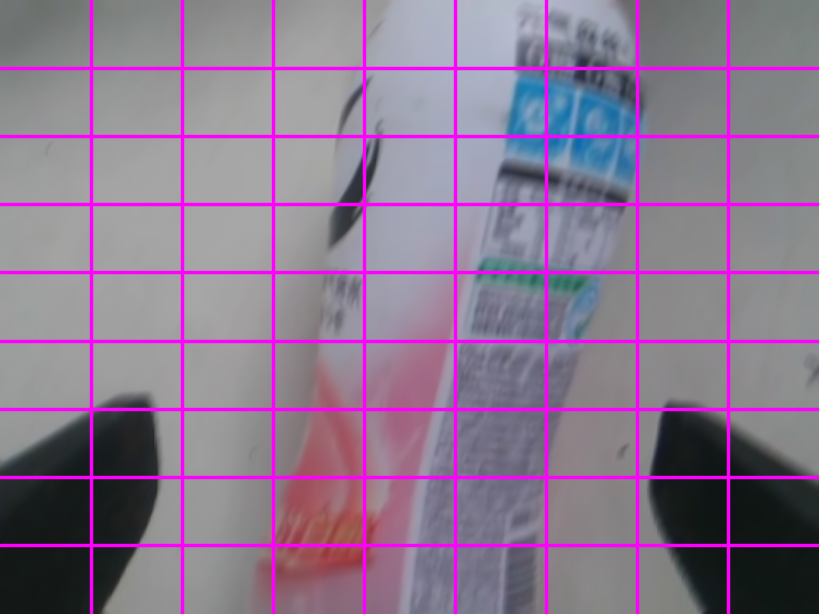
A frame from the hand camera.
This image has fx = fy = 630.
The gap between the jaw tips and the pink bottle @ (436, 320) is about 0.024 m.
